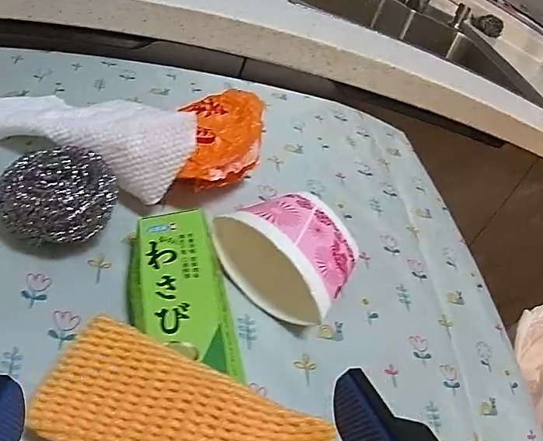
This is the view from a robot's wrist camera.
[INFO] the orange wrapper at (224, 133) vs the white paper towel at (96, 133) depth delta (meters): 0.06
[INFO] dist the steel scourer at (57, 198) to the orange wrapper at (224, 133) (meters): 0.15
[INFO] distance camera to the pink paper cup at (286, 255) (meters): 0.27
[INFO] camera depth of the surface at (370, 150) (meters): 0.49
[INFO] camera-to-green wasabi box at (182, 296) distance (meters): 0.25
[INFO] measured depth of the orange sponge cloth at (177, 429) (meters): 0.18
[INFO] depth to the steel scourer at (57, 198) (meters): 0.24
